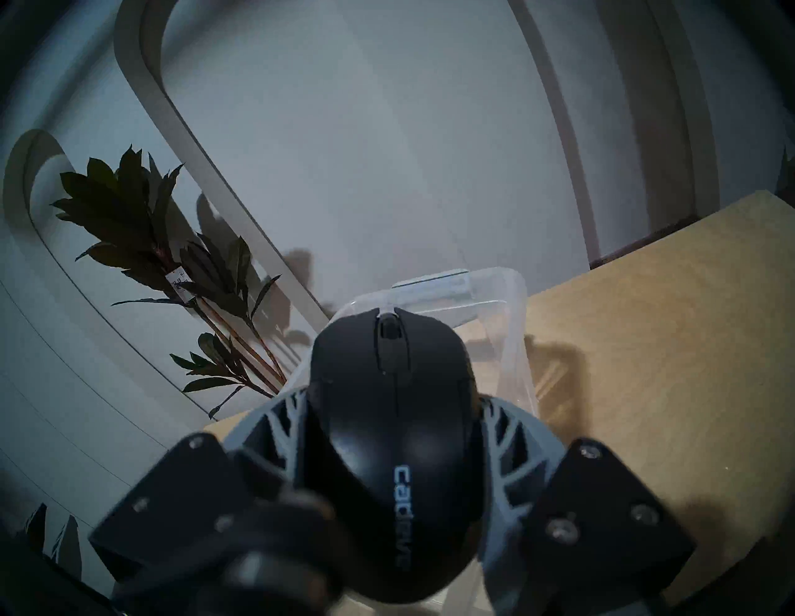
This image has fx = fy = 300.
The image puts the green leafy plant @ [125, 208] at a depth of 0.88 metres.
